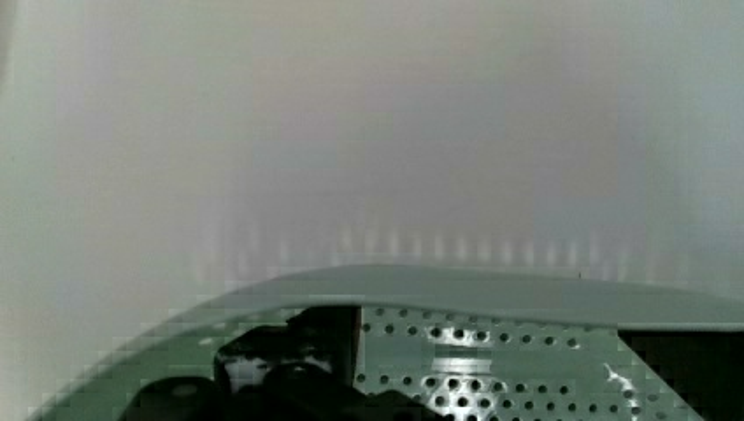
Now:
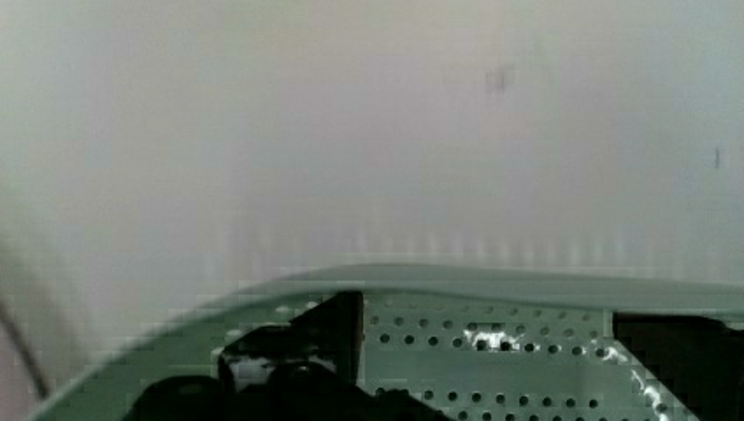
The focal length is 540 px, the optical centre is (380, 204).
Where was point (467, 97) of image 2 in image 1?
out of view
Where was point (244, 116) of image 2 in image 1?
out of view
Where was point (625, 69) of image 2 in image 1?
out of view
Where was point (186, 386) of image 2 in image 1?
on the gripper
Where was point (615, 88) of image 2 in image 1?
out of view
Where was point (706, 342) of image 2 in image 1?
on the gripper
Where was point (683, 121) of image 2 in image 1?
out of view
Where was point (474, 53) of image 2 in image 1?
out of view
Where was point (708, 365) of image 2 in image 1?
on the gripper
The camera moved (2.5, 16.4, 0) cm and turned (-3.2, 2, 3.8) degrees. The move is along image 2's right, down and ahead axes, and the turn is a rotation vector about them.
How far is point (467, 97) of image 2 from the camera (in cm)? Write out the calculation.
Same point in image 1: out of view, so can't triangulate
Estimated depth ≈ 17.3 cm
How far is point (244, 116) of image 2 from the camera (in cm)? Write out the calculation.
Same point in image 1: out of view, so can't triangulate
Estimated depth ≈ 17.6 cm
